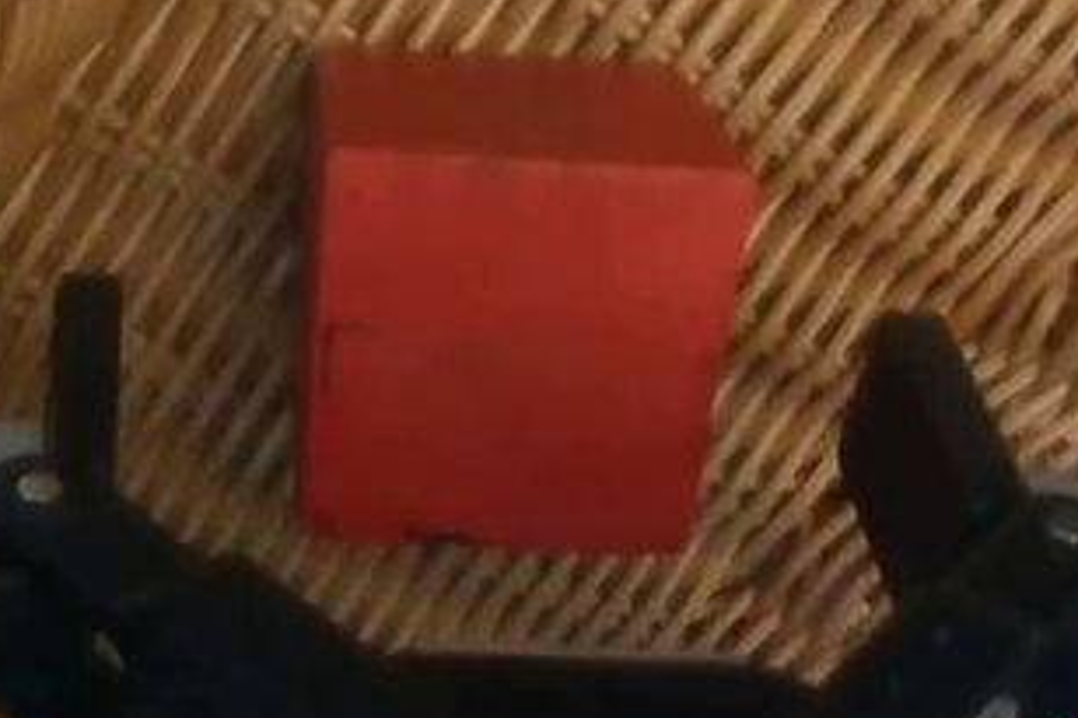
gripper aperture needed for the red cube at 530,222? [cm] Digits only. 4.8
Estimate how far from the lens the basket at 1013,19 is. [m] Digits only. 0.283
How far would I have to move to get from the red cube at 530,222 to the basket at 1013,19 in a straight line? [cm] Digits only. 8.9
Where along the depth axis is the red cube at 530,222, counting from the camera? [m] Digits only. 0.239
